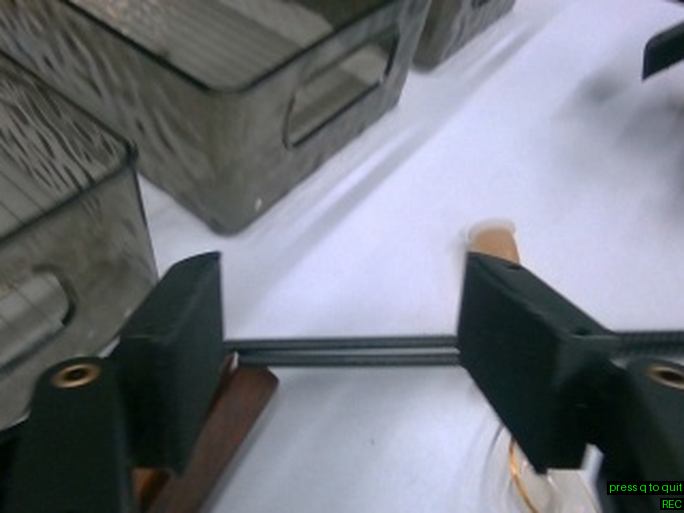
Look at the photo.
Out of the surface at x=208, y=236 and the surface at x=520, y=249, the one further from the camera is the surface at x=520, y=249.
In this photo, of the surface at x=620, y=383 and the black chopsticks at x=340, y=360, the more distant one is the black chopsticks at x=340, y=360.
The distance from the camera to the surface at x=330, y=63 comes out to nineteen centimetres.
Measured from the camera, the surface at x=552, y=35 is thirty-seven centimetres away.
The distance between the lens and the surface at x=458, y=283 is twenty-two centimetres.
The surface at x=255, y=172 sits nineteen centimetres from the camera.
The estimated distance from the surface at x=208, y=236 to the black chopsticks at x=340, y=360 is eight centimetres.
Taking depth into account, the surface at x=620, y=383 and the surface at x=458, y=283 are fifteen centimetres apart.
